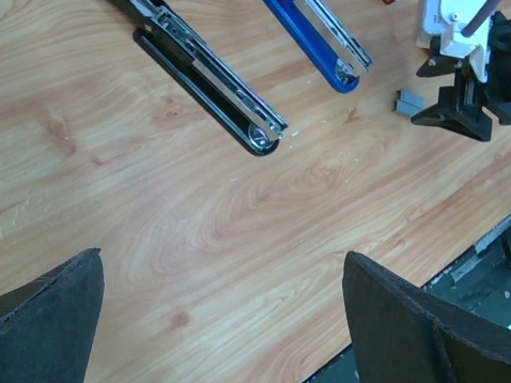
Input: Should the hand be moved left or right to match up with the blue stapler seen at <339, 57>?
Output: right
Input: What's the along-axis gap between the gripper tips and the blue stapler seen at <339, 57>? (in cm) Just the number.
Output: 31.4
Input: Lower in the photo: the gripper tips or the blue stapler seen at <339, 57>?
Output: the gripper tips
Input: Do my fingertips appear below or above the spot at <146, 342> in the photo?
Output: above
